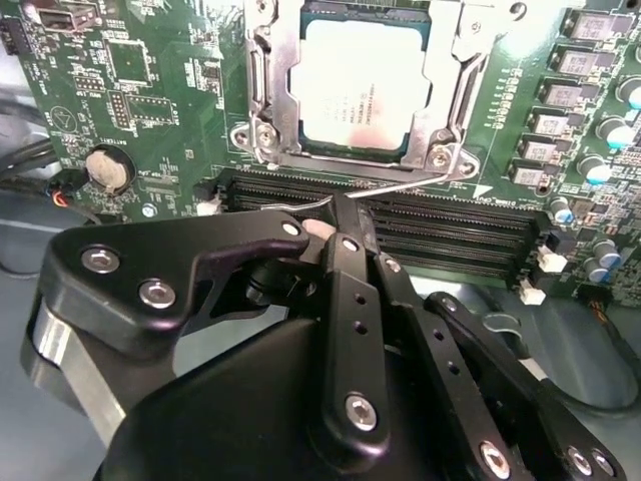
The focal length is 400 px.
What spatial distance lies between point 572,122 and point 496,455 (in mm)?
125

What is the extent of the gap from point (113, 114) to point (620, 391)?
242mm

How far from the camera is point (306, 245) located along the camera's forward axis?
0.370ft

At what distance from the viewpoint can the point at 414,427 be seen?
74 mm

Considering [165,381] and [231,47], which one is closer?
[165,381]

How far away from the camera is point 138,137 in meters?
0.180

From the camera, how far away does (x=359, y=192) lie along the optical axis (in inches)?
6.86

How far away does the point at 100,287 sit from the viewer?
0.065 metres

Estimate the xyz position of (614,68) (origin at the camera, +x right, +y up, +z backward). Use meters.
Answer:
(0.099, 0.057, -0.131)

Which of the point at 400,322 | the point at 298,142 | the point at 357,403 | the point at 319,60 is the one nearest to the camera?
the point at 357,403

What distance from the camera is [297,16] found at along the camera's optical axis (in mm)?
132

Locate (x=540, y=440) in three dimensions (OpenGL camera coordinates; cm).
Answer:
(4.6, -4.2, -8.2)

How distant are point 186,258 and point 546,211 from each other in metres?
0.151

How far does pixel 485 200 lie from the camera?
170 mm

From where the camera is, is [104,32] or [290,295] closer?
[290,295]

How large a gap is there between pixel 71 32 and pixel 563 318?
0.248m

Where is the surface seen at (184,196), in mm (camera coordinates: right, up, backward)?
(-67, 21, -197)

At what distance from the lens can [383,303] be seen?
109 millimetres

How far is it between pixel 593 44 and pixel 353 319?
12.1 cm

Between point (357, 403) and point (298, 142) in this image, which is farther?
point (298, 142)

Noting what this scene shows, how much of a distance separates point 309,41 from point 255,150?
51mm

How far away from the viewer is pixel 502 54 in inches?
5.28

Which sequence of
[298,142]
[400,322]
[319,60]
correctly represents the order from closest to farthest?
1. [400,322]
2. [319,60]
3. [298,142]
